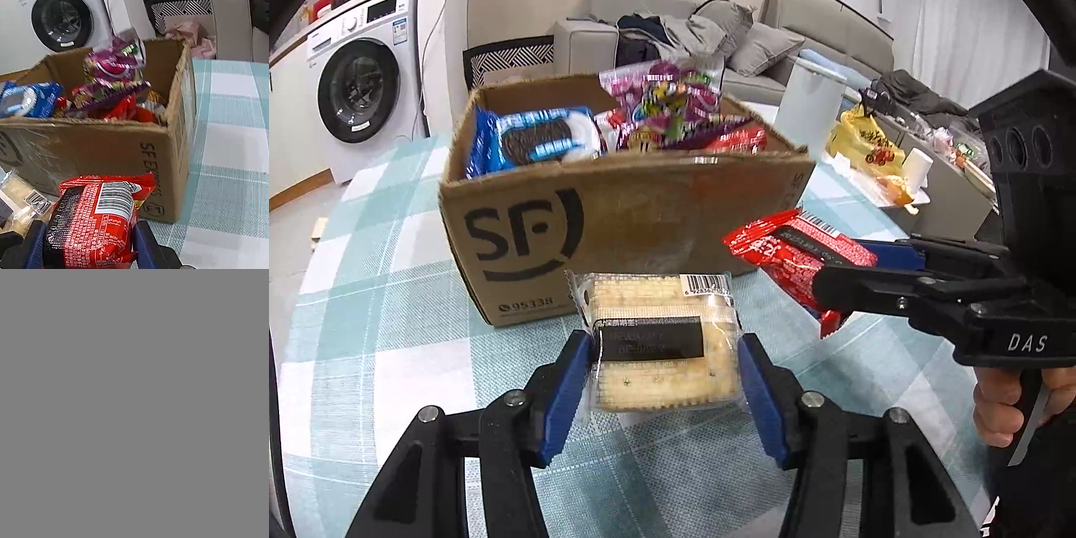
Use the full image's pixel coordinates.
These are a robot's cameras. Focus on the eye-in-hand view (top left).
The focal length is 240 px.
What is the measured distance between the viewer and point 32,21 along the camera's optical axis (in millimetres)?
1554

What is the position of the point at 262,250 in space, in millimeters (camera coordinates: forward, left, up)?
(157, -111, -88)

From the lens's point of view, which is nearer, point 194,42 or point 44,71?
point 44,71

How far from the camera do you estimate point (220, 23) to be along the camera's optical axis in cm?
104.7

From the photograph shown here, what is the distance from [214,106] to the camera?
32.4 cm

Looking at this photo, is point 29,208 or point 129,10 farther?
point 129,10

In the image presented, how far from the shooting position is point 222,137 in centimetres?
27.1

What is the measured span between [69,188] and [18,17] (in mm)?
2119

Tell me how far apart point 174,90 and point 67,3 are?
1.656 m

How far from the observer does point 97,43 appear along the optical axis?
158.6 centimetres

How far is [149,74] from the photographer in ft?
0.943

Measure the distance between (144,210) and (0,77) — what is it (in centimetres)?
267.4

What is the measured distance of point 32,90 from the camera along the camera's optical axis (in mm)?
206

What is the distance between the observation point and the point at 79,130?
0.498 ft

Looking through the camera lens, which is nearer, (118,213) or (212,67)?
(118,213)

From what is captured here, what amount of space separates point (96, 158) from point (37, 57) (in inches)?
83.69

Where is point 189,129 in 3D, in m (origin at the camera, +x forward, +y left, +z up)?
(0.217, -0.051, 0.005)

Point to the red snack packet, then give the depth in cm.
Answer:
(98, 222), 10.4 cm
